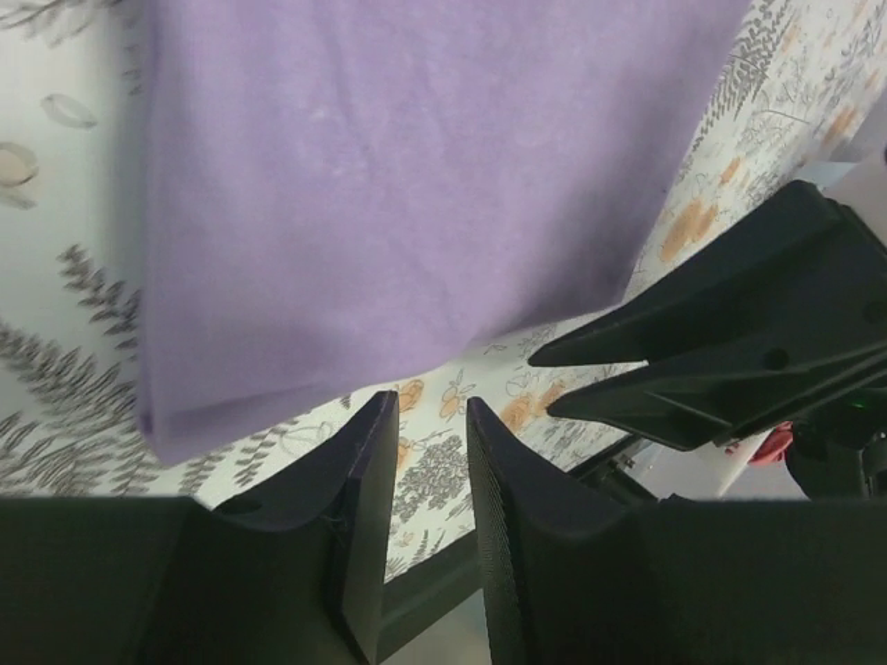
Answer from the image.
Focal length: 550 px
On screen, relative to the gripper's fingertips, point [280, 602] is lower.
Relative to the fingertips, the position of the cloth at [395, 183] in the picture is higher.
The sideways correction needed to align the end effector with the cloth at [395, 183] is 0.9 cm left.
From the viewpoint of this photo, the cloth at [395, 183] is 15.2 cm away.
